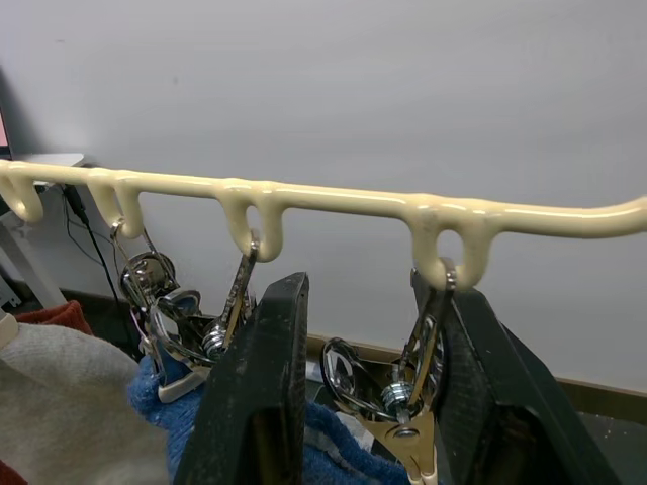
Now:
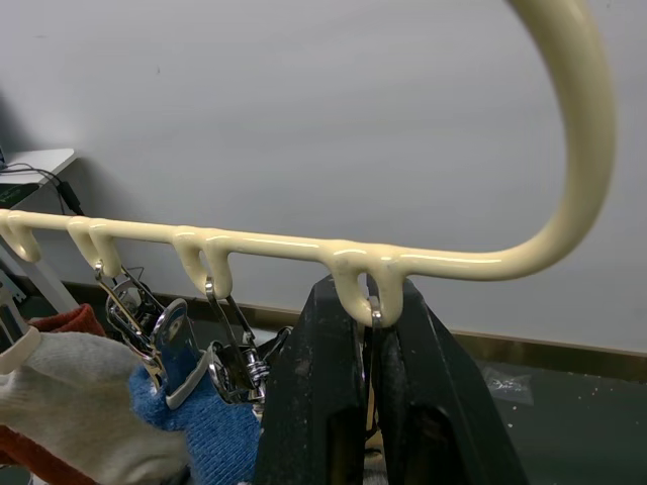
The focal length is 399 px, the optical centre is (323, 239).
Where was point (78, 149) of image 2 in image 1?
[88, 154]
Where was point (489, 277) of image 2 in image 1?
on the gripper
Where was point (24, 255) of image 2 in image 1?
moved
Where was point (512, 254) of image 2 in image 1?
moved
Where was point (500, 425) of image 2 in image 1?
on the gripper
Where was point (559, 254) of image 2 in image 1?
on the gripper
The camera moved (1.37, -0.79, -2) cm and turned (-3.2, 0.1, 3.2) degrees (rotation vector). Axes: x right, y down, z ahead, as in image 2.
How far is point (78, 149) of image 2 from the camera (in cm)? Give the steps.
In image 1: (88, 154)
Lens distortion: small
Corrected for the turn = (88, 154) rotated by (3.2, -0.1, -3.2) degrees = (79, 144)
Shift in y = 144 − 149 = -5 px, too small to triangulate
Depth by eye ≈ 98.5 cm
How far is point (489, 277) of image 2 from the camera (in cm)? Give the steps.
In image 1: it moves with the camera, so can't triangulate
Depth by eye ≈ 6.6 cm
